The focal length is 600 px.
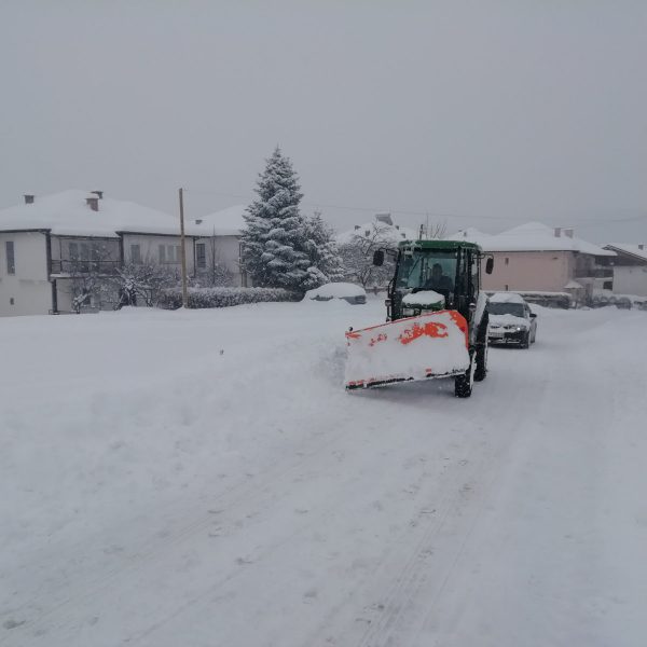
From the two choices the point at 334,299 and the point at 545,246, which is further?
the point at 545,246

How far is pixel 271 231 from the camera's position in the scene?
3466cm

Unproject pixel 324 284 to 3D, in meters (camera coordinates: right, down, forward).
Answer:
(0.03, -2.38, 36.16)

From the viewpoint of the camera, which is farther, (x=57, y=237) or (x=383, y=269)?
(x=383, y=269)

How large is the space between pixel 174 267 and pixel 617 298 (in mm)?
42287

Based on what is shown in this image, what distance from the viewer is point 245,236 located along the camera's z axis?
35594 millimetres

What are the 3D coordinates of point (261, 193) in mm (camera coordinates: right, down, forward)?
(-3695, -7743, 35562)

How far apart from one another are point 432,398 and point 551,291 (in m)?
49.1

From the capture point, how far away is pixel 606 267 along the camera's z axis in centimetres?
6625

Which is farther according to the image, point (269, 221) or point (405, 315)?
point (269, 221)

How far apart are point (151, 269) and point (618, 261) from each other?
54.0 metres

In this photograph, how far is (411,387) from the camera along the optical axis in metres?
11.2

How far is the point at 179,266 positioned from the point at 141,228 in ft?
13.7

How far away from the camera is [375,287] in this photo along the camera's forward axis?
45500 mm

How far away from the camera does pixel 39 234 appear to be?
3556cm

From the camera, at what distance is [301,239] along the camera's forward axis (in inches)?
1399

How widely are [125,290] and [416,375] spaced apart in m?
27.1

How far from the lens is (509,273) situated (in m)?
56.9

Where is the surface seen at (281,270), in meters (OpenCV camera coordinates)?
(-2.47, -3.18, 35.50)

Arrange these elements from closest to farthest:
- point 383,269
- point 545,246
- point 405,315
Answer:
point 405,315 < point 383,269 < point 545,246

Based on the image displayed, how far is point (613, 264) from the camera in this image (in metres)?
67.2

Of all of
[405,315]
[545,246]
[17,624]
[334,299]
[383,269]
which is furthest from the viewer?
[545,246]

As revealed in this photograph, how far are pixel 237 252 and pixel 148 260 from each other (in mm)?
10308
